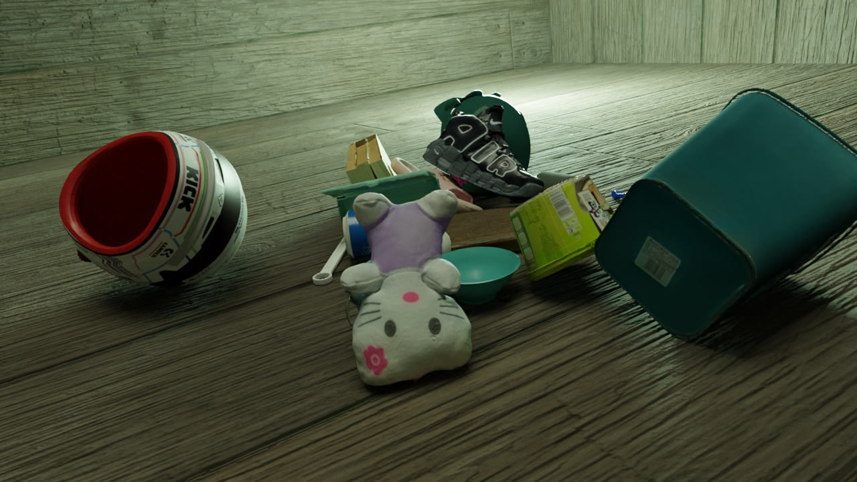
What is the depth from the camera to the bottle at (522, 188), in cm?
121.9
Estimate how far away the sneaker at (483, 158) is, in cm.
111.1
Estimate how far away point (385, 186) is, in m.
0.995
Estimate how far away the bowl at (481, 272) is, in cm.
81.4
